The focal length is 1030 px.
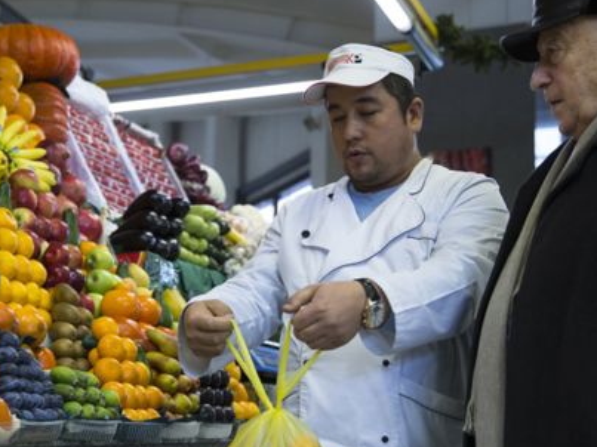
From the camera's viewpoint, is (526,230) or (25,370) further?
(25,370)

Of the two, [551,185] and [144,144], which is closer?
[551,185]

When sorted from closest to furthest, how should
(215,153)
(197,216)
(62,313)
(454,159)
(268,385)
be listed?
1. (62,313)
2. (268,385)
3. (197,216)
4. (454,159)
5. (215,153)

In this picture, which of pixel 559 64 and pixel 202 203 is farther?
pixel 202 203

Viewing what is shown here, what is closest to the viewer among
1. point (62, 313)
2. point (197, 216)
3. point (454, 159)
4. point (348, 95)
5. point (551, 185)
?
point (551, 185)

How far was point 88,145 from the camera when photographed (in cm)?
513

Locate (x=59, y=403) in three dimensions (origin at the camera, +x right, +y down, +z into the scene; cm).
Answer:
(-64, 49, 276)

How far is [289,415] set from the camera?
2.05 meters

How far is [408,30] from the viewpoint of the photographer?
24.2ft

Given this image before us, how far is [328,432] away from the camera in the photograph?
2284 mm

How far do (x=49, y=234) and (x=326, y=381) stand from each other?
182 cm

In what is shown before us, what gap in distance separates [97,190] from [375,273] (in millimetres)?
2641

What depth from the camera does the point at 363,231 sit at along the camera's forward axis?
2443 mm

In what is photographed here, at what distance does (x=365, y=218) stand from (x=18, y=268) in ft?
4.51

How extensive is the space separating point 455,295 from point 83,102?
350 cm

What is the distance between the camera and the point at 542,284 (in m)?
1.75

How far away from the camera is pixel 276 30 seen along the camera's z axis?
43.3 ft

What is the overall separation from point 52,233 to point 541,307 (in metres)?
2.46

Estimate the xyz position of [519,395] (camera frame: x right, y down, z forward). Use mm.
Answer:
(365, 286, 1737)

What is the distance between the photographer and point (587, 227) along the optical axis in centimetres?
173

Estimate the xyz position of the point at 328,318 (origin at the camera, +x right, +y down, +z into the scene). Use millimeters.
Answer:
(58, 188, 2042)

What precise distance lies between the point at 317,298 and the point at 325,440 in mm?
395

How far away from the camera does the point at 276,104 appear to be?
15837mm
